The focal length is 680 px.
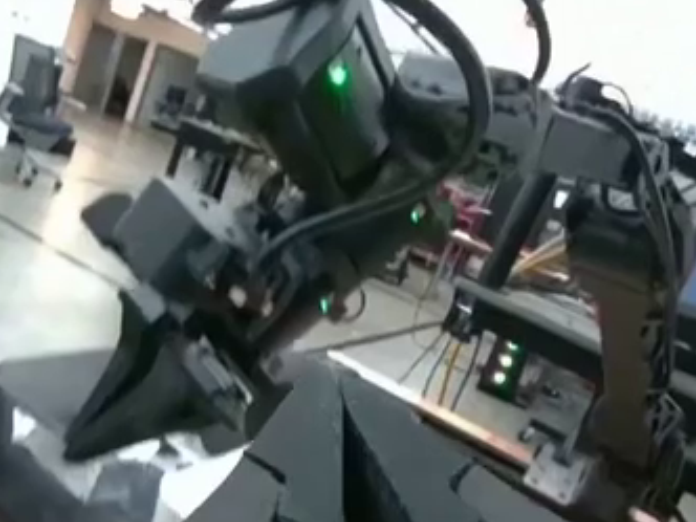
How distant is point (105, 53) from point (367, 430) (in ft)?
15.906

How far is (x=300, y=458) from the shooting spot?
0.247 feet

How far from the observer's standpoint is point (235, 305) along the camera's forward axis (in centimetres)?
31.1

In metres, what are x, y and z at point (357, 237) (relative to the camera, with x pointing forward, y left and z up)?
(0.318, -0.003, 0.010)

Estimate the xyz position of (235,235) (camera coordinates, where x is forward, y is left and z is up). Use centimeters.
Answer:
(30.1, 5.1, 1.1)

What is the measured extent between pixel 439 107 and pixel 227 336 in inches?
5.60

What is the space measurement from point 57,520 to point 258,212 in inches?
8.48

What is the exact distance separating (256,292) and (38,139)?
4.427 m

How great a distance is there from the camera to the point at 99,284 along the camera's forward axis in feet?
9.820

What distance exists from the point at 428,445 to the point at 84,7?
4.910m

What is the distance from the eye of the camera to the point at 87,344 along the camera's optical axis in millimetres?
2406

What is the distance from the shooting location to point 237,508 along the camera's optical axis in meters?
0.063

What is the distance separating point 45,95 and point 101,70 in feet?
1.480

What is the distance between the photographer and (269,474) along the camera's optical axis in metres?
0.071

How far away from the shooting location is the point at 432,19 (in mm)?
280

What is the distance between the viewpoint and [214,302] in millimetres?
308

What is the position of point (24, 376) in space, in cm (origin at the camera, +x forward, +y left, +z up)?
(41.9, 21.0, -7.5)

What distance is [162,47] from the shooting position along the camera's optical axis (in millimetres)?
4436
